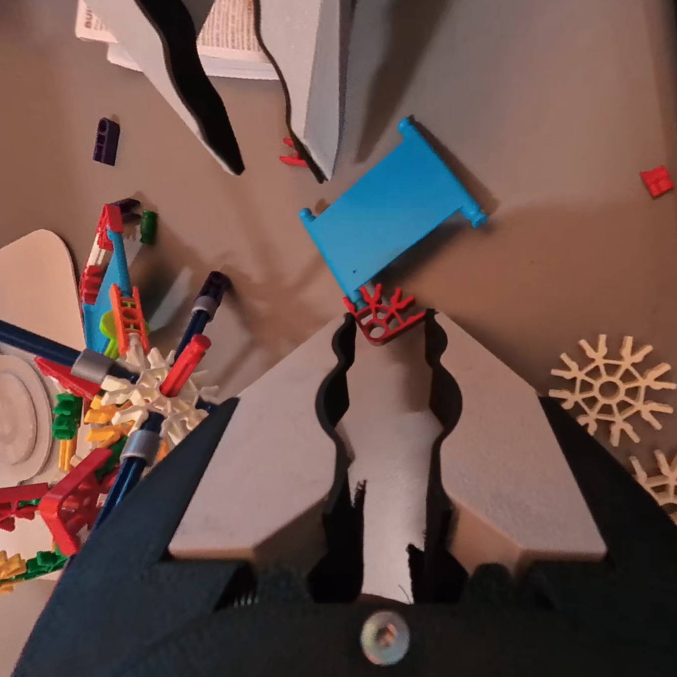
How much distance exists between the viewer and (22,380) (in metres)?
0.294

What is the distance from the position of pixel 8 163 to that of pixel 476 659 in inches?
14.97

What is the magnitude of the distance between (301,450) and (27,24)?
0.349m

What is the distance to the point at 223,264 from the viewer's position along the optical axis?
21.6cm

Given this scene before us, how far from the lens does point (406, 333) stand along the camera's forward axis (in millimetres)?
167

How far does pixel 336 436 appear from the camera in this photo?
84 mm

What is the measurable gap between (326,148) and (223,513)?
121 mm

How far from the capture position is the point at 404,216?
0.152 meters

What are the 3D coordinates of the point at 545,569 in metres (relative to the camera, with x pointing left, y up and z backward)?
(-0.031, -0.035, -0.055)

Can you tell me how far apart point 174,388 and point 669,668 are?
0.472 feet

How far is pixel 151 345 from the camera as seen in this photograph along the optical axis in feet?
0.803

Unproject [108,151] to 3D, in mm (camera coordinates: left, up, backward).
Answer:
(125, 103, -249)

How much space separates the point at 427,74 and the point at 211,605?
18.2 centimetres

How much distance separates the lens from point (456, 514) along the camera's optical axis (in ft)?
0.213

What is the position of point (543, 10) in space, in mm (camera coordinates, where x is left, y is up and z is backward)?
(-73, 115, -139)

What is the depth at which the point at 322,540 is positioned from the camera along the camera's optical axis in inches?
2.81

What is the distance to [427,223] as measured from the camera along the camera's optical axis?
0.147 metres

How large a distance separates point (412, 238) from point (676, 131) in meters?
0.091
